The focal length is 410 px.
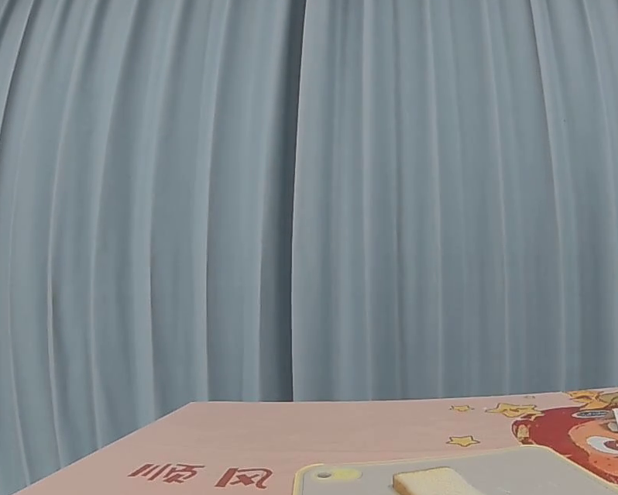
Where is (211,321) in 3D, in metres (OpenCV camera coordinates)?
(-0.298, 0.215, 1.220)

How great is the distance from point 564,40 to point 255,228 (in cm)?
125.5

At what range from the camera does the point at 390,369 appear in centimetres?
113.8

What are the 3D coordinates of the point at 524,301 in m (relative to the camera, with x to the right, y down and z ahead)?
(0.638, 0.149, 1.088)

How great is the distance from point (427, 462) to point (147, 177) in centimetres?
125.3

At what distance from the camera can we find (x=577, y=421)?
423 mm

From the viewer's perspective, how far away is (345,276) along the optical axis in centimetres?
119.1

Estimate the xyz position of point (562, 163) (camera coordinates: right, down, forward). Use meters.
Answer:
(0.789, -0.295, 1.134)

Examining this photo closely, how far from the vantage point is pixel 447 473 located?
0.290 metres

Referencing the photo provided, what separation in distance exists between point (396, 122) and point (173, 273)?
0.832 m

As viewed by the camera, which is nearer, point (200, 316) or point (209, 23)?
point (200, 316)

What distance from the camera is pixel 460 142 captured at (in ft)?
3.936

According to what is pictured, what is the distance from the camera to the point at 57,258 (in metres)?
1.357

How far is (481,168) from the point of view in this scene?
3.857 ft

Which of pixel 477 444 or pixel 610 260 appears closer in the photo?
pixel 477 444

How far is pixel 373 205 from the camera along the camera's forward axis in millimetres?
1195

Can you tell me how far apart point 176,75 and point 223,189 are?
0.479 meters

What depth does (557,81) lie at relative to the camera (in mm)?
1183

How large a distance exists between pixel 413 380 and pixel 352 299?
30.6cm

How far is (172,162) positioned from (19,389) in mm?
1003

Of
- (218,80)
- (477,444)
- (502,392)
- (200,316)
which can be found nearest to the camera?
(477,444)

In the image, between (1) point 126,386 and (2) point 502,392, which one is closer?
(2) point 502,392

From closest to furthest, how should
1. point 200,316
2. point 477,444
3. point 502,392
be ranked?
point 477,444, point 502,392, point 200,316
